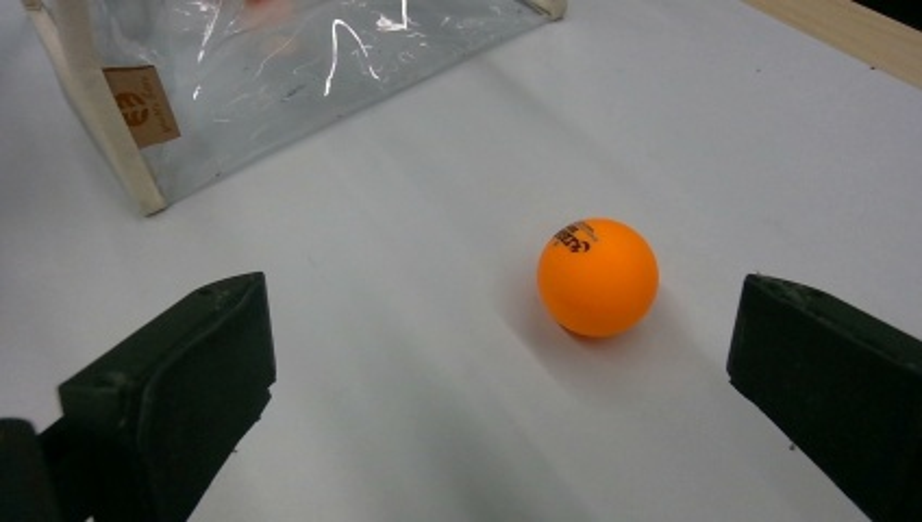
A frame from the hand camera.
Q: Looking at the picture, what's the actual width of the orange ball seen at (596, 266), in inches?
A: 1.5
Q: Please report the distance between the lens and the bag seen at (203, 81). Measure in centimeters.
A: 25.4
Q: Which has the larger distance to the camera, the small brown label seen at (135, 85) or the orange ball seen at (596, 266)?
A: small brown label
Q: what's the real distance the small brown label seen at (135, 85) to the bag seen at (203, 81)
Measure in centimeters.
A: 8.0
